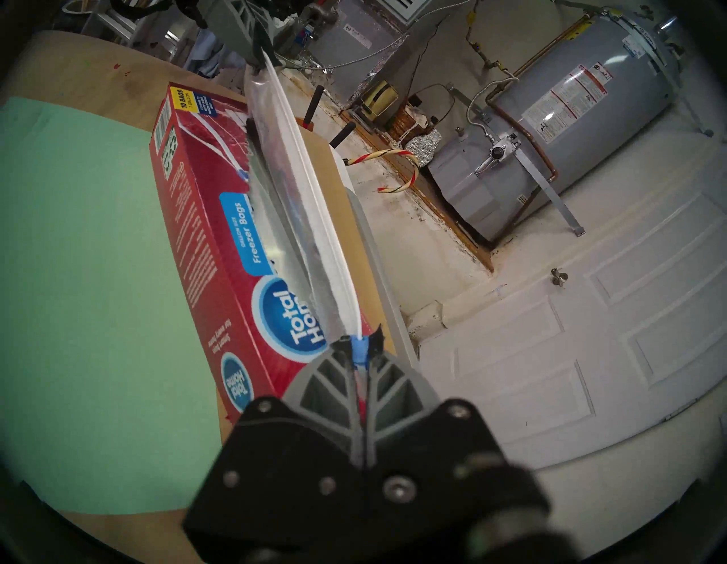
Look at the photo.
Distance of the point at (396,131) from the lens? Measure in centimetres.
around 144.6 cm

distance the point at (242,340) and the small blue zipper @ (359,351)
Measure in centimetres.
around 6.1 cm

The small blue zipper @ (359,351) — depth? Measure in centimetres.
around 11.5 cm

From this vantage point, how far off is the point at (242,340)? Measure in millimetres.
around 133 mm

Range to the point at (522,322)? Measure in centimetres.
around 116.3 cm

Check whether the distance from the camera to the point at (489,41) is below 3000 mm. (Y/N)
Y

